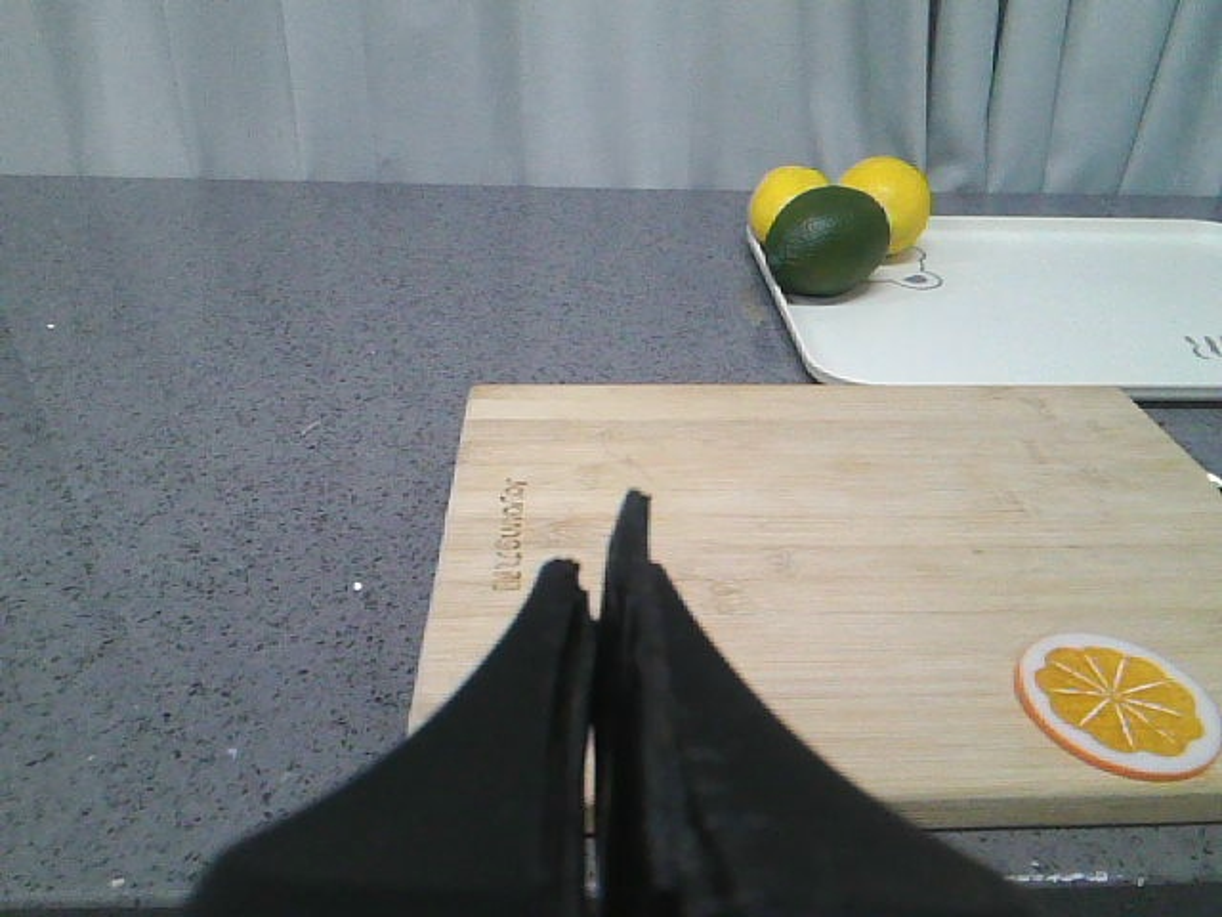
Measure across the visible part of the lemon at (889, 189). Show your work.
Actual size ≈ 6.3 cm
Edge pixels: (868, 159), (921, 234)
Size in pixels = √((921 - 868)² + (234 - 159)²) = 92 px
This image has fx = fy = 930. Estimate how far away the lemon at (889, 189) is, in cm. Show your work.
Depth = focal length · actual size / size in pixels = 930 · 6.3 / 92 = 63.7 cm
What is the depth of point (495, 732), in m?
0.078
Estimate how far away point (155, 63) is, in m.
0.740
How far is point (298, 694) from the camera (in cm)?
31.2
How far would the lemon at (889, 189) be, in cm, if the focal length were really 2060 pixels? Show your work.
Depth = focal length · actual size / size in pixels = 2060 · 6.3 / 92 = 141.1 cm
